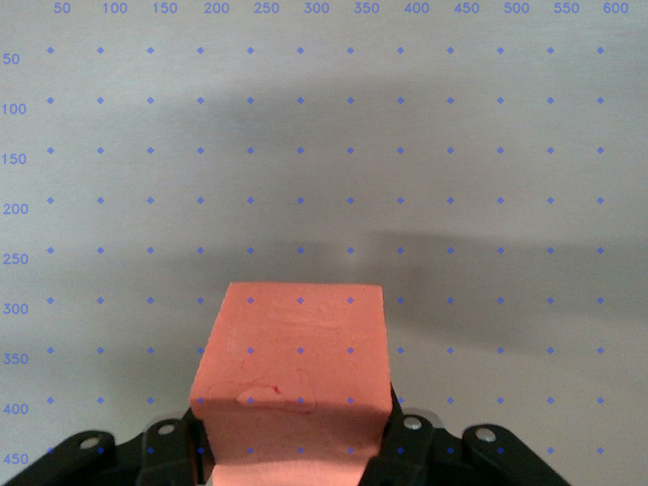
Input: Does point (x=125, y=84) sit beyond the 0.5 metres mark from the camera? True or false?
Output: False.
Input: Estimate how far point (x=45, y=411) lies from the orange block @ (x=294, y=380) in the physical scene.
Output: About 0.393 metres.
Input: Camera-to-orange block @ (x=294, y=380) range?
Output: About 0.118 metres.
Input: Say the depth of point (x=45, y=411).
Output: About 0.380 metres.
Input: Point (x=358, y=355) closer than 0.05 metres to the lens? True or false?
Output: False.
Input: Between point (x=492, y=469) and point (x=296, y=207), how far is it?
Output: About 0.159 metres.
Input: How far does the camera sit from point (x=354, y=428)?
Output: About 0.115 metres.
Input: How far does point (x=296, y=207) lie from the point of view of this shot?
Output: About 0.221 metres.
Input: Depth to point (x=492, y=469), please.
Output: About 0.094 metres.
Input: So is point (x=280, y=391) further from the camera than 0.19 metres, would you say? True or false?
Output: False.
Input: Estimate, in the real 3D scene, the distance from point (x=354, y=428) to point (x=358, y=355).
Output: About 0.021 metres.
